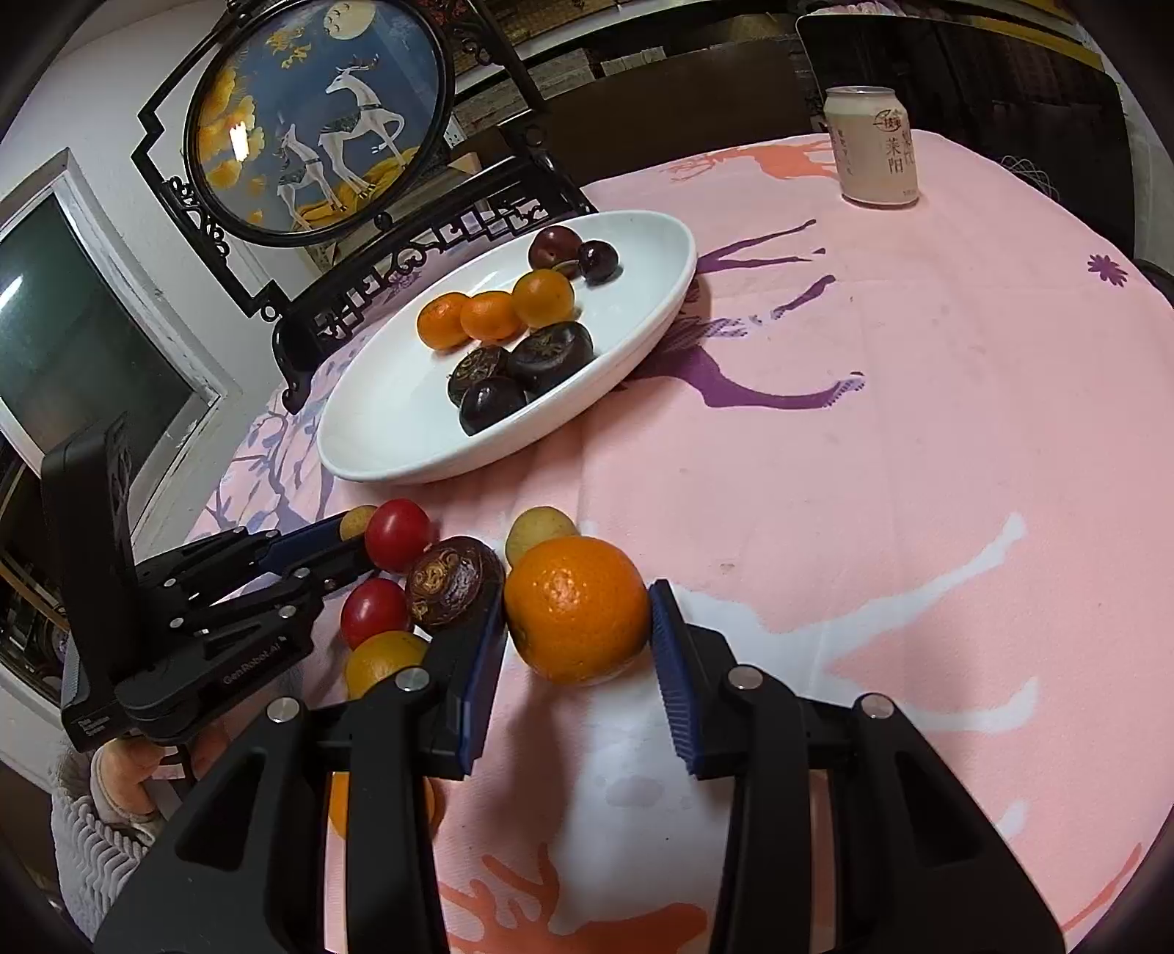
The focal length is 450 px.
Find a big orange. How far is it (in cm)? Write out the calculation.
Location: (577, 597)
Edges: (563, 537), (593, 679)
Size in pixels = √((593 − 563)² + (679 − 537)²) = 145 px
Physical size ≈ 3.8 cm
Depth = focal length × physical size ÷ size in pixels = 450 × 3.8 ÷ 145 = 11.8 cm
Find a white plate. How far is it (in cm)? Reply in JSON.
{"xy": [389, 419], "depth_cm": 27.8}
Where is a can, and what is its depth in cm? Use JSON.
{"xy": [878, 180], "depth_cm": 20.9}
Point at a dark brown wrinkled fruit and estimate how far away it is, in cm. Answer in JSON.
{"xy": [556, 243], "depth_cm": 27.8}
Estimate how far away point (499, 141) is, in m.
0.907
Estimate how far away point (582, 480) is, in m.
0.180
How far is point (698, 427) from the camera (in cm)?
17.4
